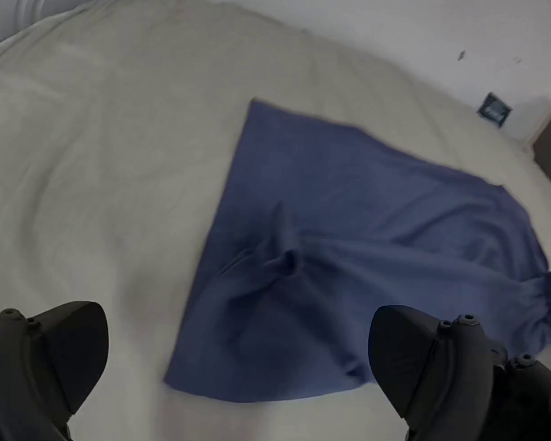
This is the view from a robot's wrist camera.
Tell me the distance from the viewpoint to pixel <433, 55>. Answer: Estimated at 77.2 cm.
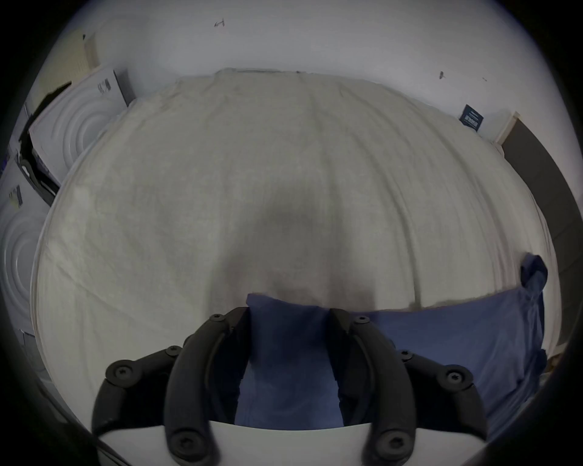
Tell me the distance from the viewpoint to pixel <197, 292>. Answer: Estimated at 10.6 cm.
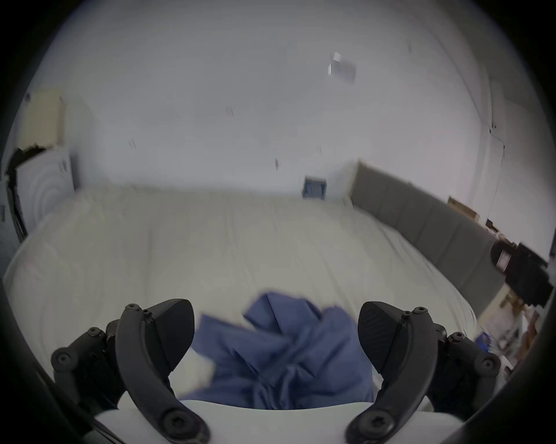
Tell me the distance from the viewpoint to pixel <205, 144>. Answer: Estimated at 86.8 cm.
